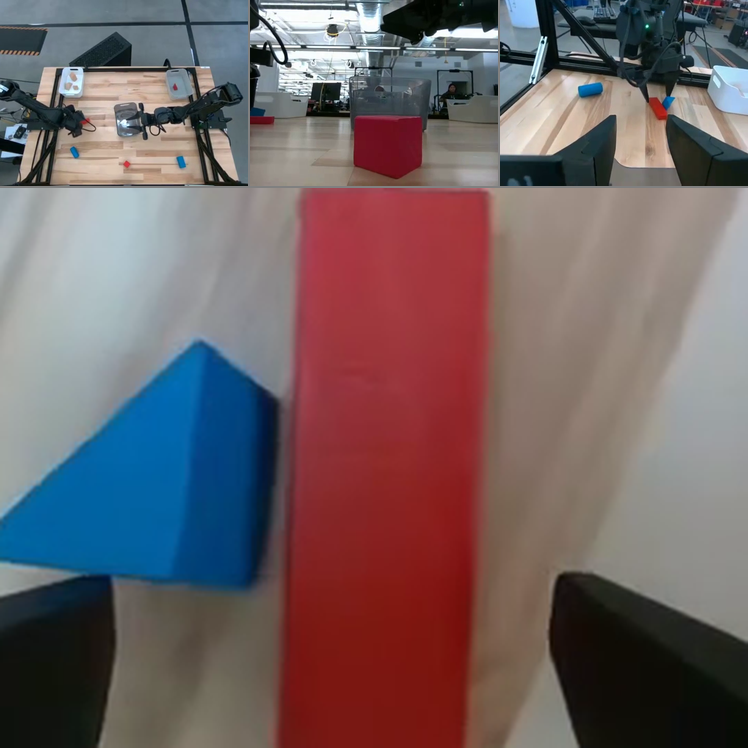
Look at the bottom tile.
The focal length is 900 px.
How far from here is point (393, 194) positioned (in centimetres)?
11.6

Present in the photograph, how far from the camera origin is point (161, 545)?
106 mm

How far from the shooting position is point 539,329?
0.428 ft

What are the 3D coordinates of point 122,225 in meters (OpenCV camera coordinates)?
(-0.038, -0.037, 0.131)

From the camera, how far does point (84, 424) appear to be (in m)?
0.131

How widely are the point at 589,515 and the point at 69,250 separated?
8.5 centimetres

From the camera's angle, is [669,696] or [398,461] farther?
[398,461]

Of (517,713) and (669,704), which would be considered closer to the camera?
(669,704)

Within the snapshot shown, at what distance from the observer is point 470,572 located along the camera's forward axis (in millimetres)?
119

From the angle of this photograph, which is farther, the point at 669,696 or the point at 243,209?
the point at 243,209

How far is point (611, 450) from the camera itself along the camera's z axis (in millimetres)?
131

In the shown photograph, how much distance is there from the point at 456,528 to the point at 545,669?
2.8 centimetres

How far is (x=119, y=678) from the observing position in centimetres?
13.1

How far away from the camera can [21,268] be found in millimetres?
131

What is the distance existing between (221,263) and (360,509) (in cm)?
4.3

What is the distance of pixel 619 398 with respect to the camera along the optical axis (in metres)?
0.131

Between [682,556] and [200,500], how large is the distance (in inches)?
2.67

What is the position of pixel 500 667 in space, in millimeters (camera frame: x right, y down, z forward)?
(18, 28, 131)

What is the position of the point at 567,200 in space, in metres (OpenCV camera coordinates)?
(0.027, -0.038, 0.130)

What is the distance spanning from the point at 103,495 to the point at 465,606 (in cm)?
4.8

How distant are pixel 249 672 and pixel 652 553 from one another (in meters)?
0.060
